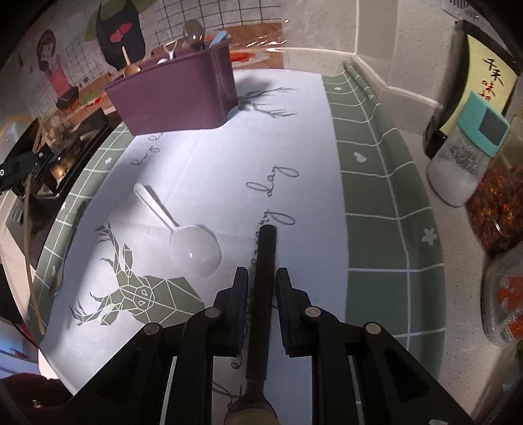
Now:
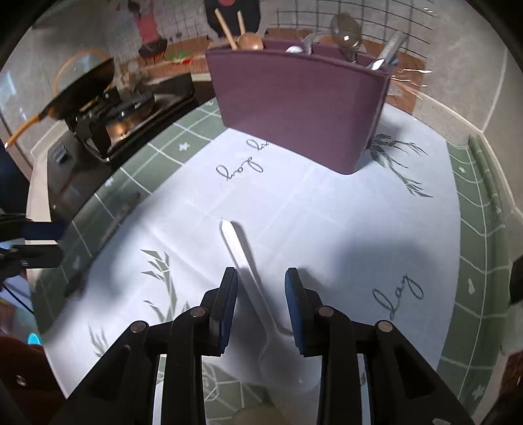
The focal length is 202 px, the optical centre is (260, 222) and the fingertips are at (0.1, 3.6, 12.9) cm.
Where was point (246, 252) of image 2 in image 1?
[153, 196]
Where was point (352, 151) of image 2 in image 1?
[215, 112]
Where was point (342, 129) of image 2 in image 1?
[202, 101]
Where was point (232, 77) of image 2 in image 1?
[125, 99]
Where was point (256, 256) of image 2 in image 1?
[160, 196]
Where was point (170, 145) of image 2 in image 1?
[99, 163]
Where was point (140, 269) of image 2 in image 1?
[95, 242]
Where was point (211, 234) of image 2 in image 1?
[133, 196]
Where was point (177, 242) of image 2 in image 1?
[114, 212]
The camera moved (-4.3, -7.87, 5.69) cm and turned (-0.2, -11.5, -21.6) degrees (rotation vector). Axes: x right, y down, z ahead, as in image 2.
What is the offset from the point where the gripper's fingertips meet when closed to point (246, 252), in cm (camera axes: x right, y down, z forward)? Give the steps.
Match in image 1: (153, 196)
Lens distortion: too large to triangulate
Depth ≈ 14.3 cm
Right of the camera = (x - centre x) × depth / focal length = (246 - 260) × 14.3 / 202 = -1.0 cm
Down from the camera = (y - centre y) × depth / focal length = (252 - 222) × 14.3 / 202 = 2.1 cm
From the fingertips = (right, down, depth) - fingertips = (-1.0, 2.1, 14.3) - (0.1, 3.6, 12.9) = (-1.1, -1.5, 1.4) cm
Would closing now pinch that exact spot? no
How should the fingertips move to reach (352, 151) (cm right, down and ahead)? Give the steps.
Match in image 1: (215, 112)
Lens distortion: too large to triangulate
Depth ≈ 15.5 cm
Right of the camera ≈ 8.0 cm
Down from the camera ≈ -6.1 cm
From the fingertips = (right, down, depth) - fingertips = (8.0, -6.1, 15.5) - (0.1, 3.6, 12.9) = (7.9, -9.7, 2.6) cm
Would closing now pinch that exact spot? no
